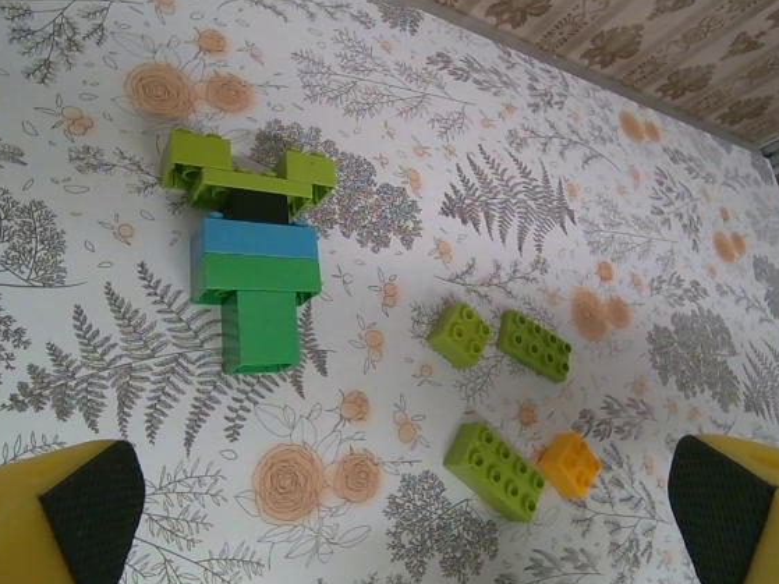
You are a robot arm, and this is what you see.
The fingertips would come level with the orange brick at (567, 464) after a forward move of 0.202 m.
The straight-line distance between the gripper tips and the small lime brick at (460, 333) is 0.267 m.
The jaws are nearer to one of the long lime brick at (494, 470) and the toy block structure, namely the toy block structure.
The alignment correction needed for the orange brick at (567, 464) in the tool frame is 0.116 m to the right and 0.212 m down.
Measured against the claw, the darker lime brick at (533, 344) lies right.
